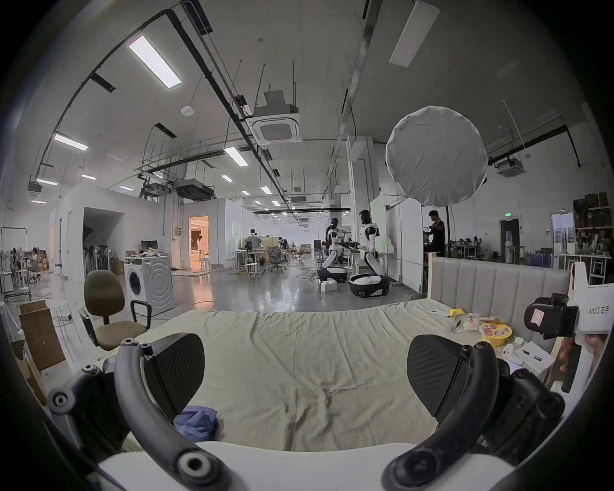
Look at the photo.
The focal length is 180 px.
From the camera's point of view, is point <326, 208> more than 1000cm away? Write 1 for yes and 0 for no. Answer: 0
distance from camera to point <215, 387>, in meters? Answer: Estimated at 0.454m.
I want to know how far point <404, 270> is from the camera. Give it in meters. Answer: I'd estimate 3.413m.
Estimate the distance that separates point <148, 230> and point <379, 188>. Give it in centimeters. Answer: Looks like 918.2cm.
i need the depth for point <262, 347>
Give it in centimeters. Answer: 77.1cm.
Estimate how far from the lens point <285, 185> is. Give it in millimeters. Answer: 8189mm.
